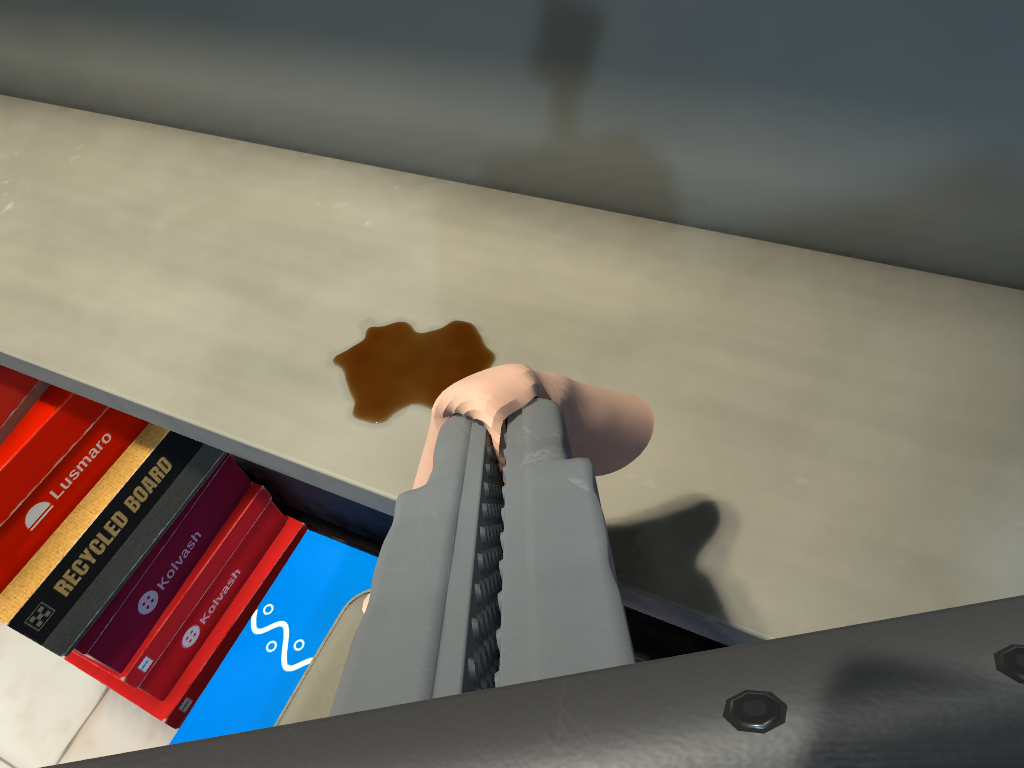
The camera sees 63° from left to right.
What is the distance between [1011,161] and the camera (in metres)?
0.33

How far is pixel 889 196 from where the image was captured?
368mm

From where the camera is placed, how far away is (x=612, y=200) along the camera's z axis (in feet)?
1.46

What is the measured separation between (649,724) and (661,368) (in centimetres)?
32.3

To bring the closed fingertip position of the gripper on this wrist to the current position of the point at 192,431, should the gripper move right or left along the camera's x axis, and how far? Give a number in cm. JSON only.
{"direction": "left", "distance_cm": 16.0}

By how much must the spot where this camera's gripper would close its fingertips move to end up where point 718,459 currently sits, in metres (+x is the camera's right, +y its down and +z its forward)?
(0.086, 0.015, 0.164)

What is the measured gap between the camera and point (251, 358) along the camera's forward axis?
1.412 ft

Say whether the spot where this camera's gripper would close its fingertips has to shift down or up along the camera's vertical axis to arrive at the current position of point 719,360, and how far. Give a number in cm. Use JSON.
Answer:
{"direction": "up", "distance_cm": 2.6}

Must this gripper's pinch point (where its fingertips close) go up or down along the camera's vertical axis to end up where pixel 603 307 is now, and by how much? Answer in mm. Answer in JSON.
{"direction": "up", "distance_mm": 53}

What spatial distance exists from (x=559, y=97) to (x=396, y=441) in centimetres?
18.4

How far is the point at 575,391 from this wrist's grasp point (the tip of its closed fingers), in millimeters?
28

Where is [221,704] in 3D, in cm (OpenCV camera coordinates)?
(-34.6, 38.1, 99.9)

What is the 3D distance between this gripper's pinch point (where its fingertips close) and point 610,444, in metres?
0.04

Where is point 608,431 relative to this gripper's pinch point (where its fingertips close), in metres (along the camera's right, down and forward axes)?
(0.026, -0.004, 0.033)

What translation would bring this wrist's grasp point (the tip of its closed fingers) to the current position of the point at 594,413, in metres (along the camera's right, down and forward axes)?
(0.021, -0.008, 0.025)

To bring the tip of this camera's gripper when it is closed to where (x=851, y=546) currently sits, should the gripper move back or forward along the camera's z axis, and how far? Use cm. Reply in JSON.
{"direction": "forward", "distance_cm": 13.2}

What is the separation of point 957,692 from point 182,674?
44.49 inches

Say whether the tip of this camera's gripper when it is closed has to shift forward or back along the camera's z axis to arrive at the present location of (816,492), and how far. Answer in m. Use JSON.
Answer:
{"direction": "forward", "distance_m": 0.147}

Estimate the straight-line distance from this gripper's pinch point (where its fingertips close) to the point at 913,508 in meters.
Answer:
0.21

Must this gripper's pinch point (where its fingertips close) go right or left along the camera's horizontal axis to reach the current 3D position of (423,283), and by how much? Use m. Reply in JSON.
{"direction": "left", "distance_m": 0.046}
